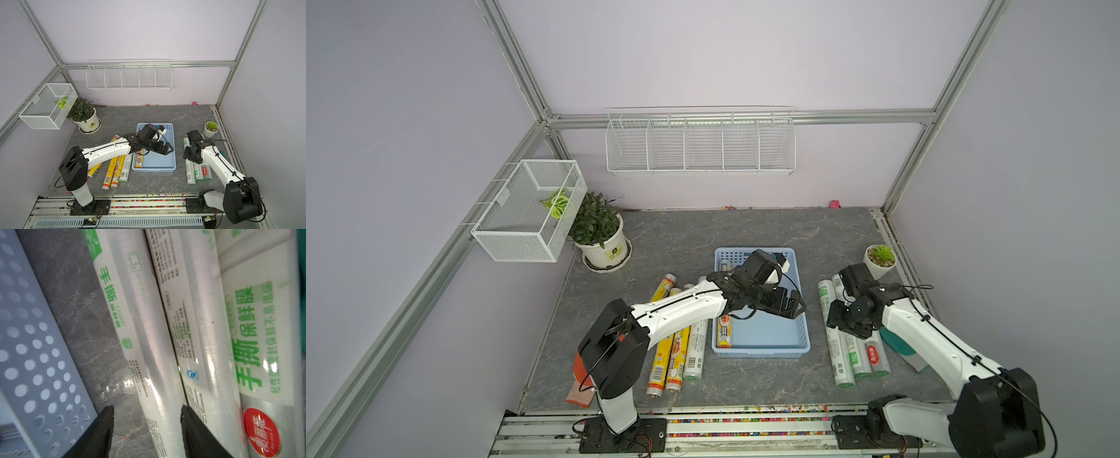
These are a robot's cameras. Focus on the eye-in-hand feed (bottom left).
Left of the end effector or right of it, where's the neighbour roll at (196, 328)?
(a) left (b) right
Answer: (b) right
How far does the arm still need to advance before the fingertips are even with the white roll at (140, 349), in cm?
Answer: 2.8 centimeters.
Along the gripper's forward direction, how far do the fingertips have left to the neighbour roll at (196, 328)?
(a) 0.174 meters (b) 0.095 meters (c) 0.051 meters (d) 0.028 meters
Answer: (d) 0.028 meters
